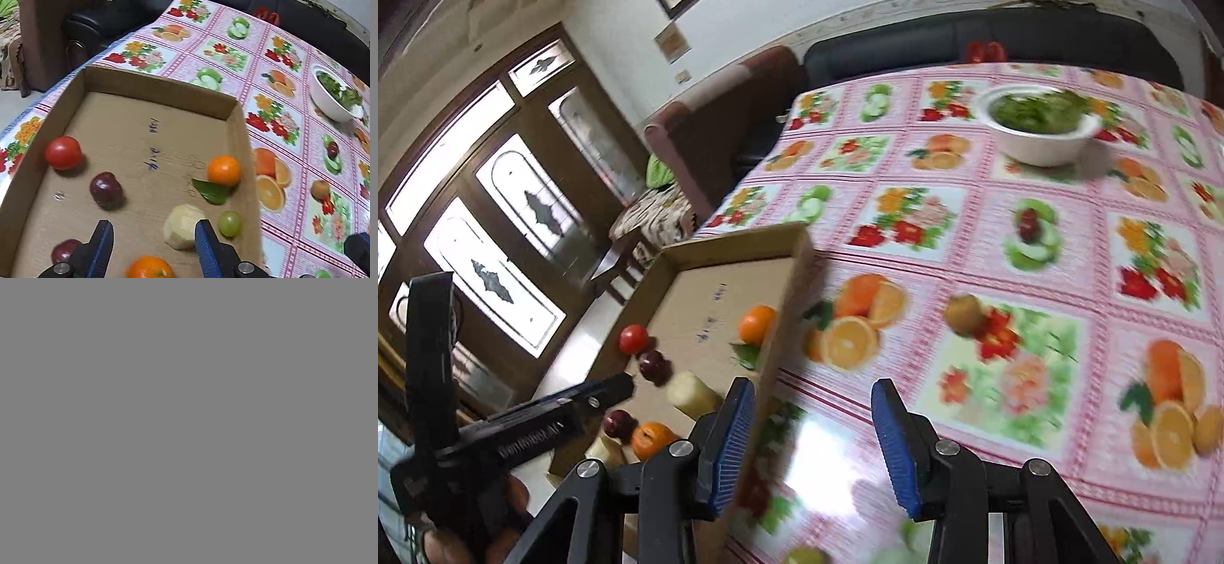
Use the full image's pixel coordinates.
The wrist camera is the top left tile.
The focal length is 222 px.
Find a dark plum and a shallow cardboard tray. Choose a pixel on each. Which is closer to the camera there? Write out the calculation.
Dark plum: pixel (107, 189), depth ≈ 18.2 cm
Shallow cardboard tray: pixel (157, 90), depth ≈ 26.9 cm
Comparison: 18.2 < 26.9
Answer: dark plum
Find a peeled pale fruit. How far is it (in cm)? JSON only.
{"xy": [183, 226], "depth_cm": 16.4}
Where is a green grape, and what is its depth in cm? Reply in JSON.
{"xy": [230, 224], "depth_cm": 18.8}
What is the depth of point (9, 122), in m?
1.253
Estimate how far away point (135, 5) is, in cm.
122.9
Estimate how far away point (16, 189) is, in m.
0.163
